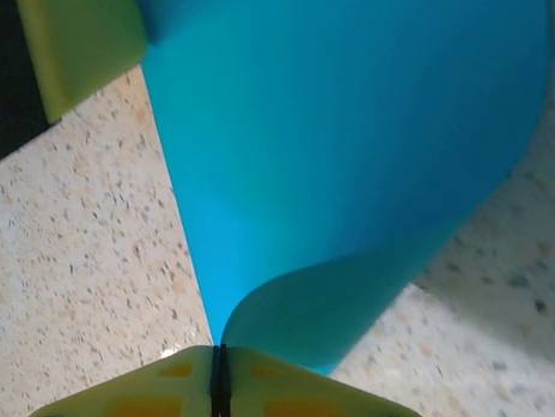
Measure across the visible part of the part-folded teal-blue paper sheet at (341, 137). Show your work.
Real span ≈ 9.1 cm
Edge pixels: (160, 137), (529, 137)
Span in the image = 529 - 160 = 369 px
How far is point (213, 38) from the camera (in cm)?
11.7
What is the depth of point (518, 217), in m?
0.086
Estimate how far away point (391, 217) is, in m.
0.101
